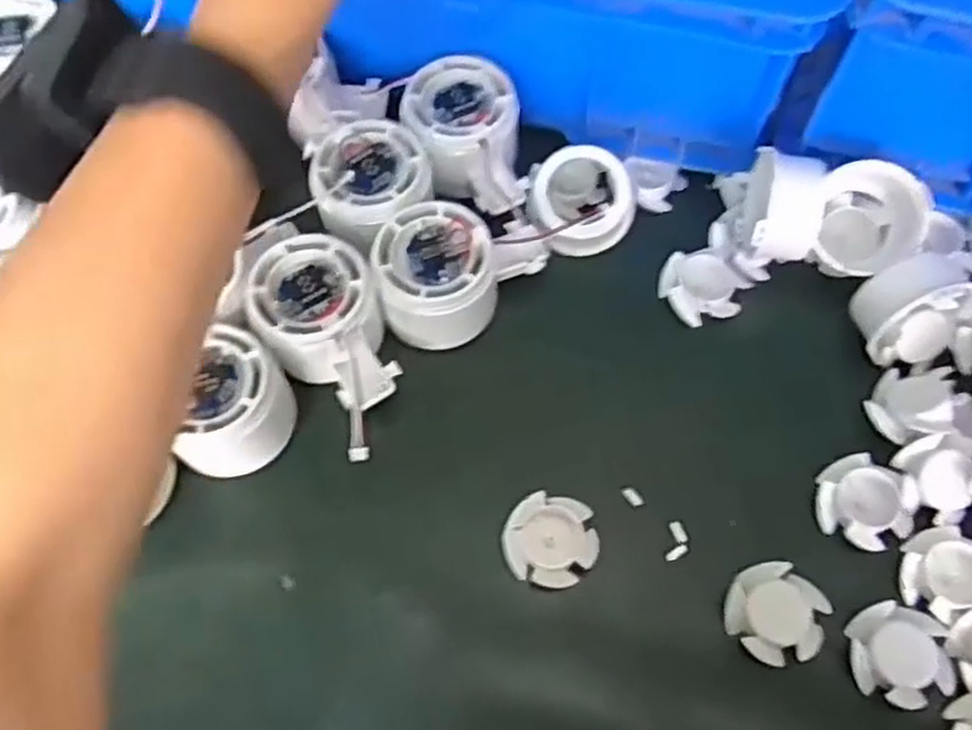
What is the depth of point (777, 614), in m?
0.347
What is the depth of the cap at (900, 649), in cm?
34.7
